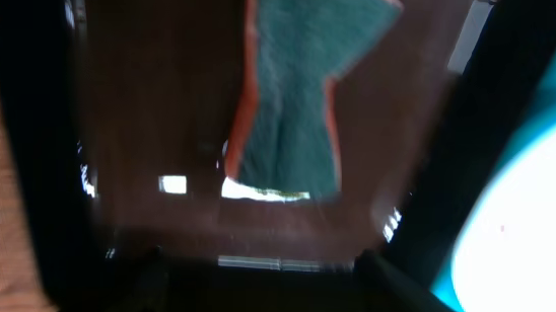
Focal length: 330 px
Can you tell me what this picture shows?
It is a blurry close view of a teal item with orange edges on a shiny dark brown surface framed in black, with part of a white rounded shape with a bright blue rim at the right.
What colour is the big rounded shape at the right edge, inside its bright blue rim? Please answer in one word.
White
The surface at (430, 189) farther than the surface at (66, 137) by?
approx. 1.4 inches
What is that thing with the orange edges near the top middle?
It looks like a teal piece of cloth or similar soft material, though it is too blurry to be certain.
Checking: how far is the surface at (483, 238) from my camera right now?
approx. 8.2 inches
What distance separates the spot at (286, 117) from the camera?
approx. 5.2 inches
